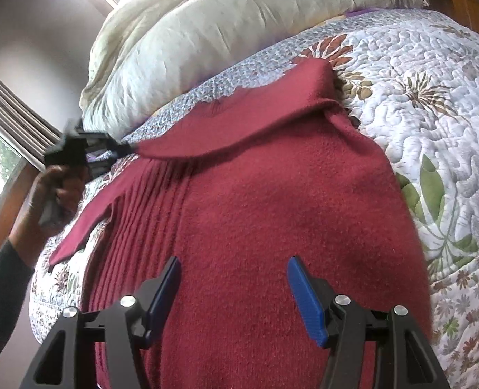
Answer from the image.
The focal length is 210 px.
the bulky cream duvet at [234, 31] range from camera: 48 cm.
the dark red knit sweater at [251, 231] observed depth: 19 cm.
the surface at [61, 127] distance from lens: 113 cm.
the surface at [228, 155] depth estimate: 29 cm.
3D dist the dark red knit sweater at [251, 231] to the bulky cream duvet at [234, 31]: 58 cm.
nearest pick (the surface at [136, 39], the surface at [354, 47]): The surface at [354, 47].
the surface at [212, 178] z distance from camera: 27 cm.
larger camera distance the surface at [236, 110] or the surface at [322, 375]: The surface at [236, 110].
